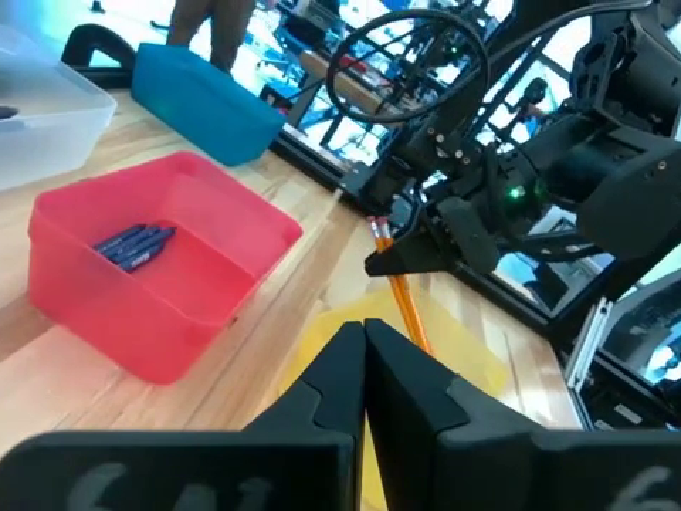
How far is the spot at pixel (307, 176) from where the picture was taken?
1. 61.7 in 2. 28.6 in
2
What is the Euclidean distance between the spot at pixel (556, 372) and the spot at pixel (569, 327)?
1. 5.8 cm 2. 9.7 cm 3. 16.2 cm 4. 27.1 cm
2
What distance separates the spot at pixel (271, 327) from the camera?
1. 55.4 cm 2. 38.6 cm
2
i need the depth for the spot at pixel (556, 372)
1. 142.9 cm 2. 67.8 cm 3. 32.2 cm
2
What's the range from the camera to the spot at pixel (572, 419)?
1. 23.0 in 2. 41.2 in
1
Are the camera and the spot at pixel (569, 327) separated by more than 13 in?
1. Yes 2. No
1
